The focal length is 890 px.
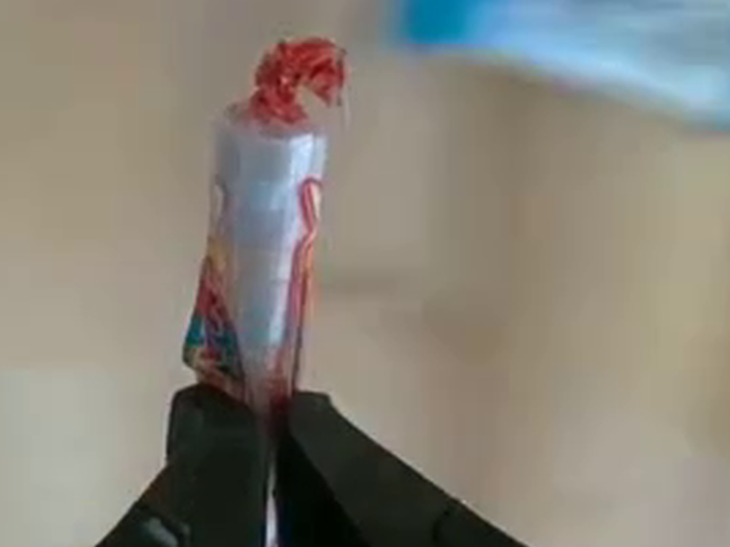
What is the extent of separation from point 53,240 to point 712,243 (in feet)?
0.52

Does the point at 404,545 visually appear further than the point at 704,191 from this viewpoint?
No

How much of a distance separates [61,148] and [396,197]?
76 millimetres

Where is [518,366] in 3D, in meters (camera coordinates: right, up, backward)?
(0.036, -0.023, -0.228)

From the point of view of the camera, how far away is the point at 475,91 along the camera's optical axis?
0.675 ft

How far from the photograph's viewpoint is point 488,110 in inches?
8.19

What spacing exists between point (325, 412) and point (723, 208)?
0.529ft

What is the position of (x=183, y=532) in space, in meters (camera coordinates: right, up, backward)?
(-0.014, -0.021, -0.069)

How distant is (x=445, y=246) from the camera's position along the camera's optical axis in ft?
0.70

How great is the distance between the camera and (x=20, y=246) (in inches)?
7.24

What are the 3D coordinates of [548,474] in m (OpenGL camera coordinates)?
(0.046, -0.052, -0.239)

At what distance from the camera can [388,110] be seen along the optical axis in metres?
0.20

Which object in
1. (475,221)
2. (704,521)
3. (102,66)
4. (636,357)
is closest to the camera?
(102,66)

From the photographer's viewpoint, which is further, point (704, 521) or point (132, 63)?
point (704, 521)

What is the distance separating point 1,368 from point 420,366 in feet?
0.33

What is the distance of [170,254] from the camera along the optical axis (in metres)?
0.19

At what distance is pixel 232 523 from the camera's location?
0.07 m

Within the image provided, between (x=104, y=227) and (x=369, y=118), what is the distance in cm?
6.3

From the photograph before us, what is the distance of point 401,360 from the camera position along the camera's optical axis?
21.8 cm

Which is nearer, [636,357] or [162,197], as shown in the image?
[162,197]

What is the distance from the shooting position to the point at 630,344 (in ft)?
0.77

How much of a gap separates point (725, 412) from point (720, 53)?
0.10m

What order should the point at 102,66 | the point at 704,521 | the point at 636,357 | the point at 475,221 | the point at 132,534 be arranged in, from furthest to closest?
1. the point at 704,521
2. the point at 636,357
3. the point at 475,221
4. the point at 102,66
5. the point at 132,534
